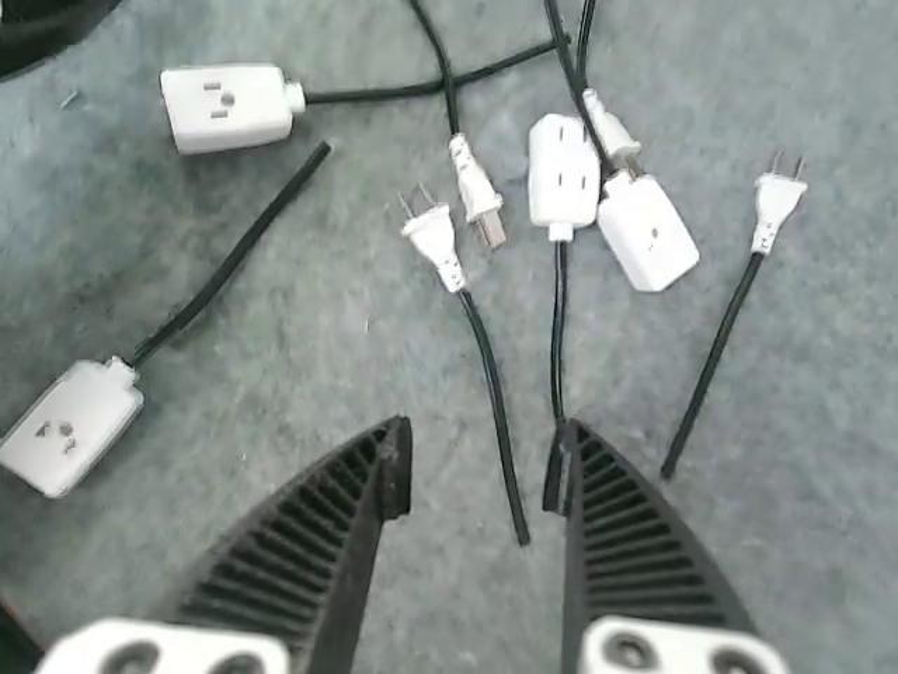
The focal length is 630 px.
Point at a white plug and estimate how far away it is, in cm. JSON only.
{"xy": [66, 431], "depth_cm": 24.6}
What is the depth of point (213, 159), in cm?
28.3
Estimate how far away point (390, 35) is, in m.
0.303
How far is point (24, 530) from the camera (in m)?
0.258
